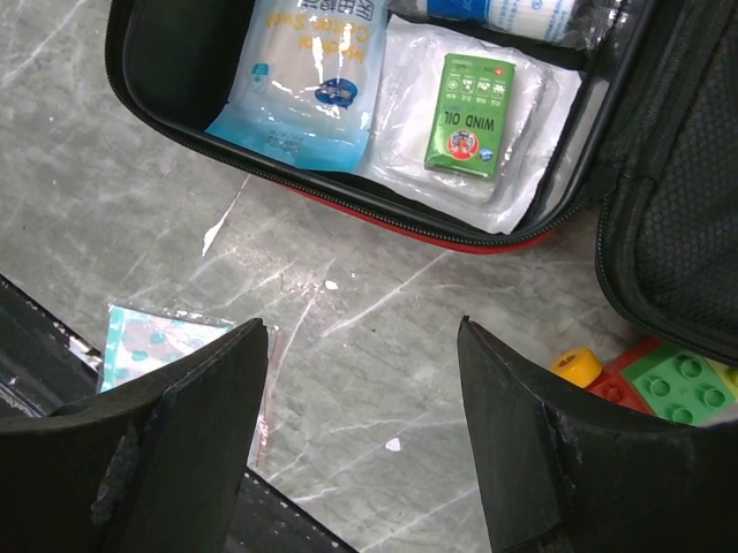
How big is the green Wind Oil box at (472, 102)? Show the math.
True size ~ 5.9 cm
Opposite edges: (458, 173), (482, 57)
Size in pixels = sqrt((482 - 458)**2 + (173 - 57)**2) = 118 px
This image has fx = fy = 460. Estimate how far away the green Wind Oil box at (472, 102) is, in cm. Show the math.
Depth = focal length * true size / size in pixels = 460 * 5.9 / 118 = 23.0 cm
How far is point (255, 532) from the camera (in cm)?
29.8
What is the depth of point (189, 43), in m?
0.244
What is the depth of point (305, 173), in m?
0.199
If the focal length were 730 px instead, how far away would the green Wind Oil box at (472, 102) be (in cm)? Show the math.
Depth = focal length * true size / size in pixels = 730 * 5.9 / 118 = 36.5 cm
